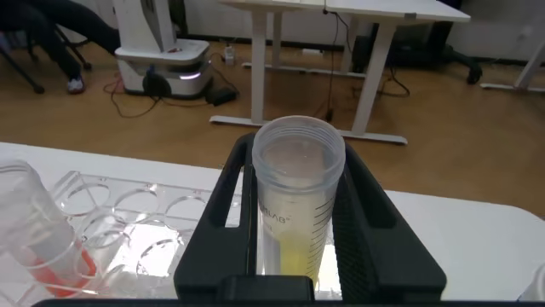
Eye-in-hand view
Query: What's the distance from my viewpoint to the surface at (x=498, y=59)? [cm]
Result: 280.1 cm
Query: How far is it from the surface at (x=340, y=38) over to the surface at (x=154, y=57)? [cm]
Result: 199.4 cm
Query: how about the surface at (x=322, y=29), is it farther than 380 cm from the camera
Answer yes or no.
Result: No
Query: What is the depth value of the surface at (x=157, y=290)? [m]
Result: 0.204 m
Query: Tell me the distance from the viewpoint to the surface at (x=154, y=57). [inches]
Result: 69.7 in
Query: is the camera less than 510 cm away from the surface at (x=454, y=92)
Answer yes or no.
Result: Yes
